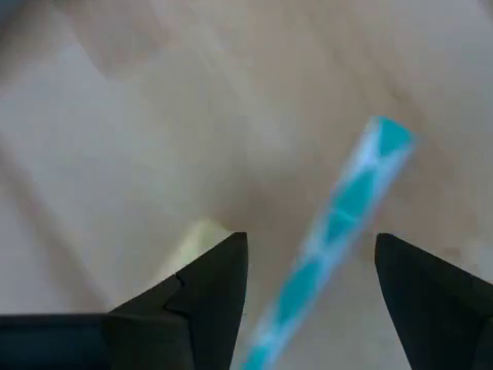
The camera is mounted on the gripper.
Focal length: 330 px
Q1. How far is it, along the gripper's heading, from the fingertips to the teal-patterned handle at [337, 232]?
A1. 10mm

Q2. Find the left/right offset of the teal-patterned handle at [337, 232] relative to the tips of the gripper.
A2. 9mm to the right

